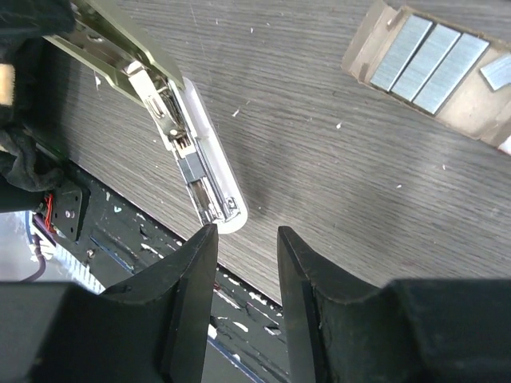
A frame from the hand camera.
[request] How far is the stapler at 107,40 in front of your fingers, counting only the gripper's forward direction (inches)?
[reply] About 2.5 in along the axis.
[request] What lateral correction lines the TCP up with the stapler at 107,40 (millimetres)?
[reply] Something like 64 mm to the left.
